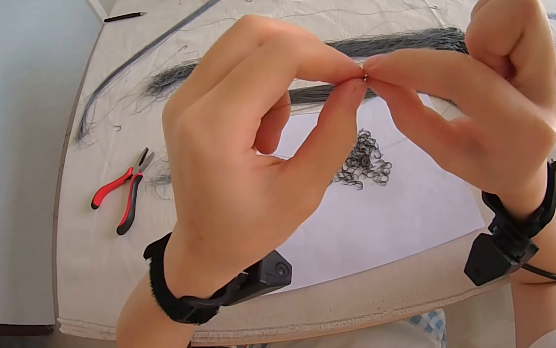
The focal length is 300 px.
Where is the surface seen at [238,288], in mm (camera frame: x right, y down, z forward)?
(-29, 80, 197)

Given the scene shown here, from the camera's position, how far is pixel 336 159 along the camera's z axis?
0.122m

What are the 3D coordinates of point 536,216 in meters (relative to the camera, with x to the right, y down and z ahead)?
(0.174, 0.029, 0.142)

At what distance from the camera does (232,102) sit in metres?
0.096

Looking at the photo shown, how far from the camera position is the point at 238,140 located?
0.332 ft

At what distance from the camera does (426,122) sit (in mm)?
120

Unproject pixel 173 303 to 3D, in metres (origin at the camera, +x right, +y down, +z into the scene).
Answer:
(-0.065, 0.079, 0.162)

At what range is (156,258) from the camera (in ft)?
0.575

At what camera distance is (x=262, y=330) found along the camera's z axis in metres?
0.288

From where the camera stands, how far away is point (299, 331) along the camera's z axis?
0.283 meters

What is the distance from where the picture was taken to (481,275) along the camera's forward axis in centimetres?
15.1

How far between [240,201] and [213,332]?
9.96 inches

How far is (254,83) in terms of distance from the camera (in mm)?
97
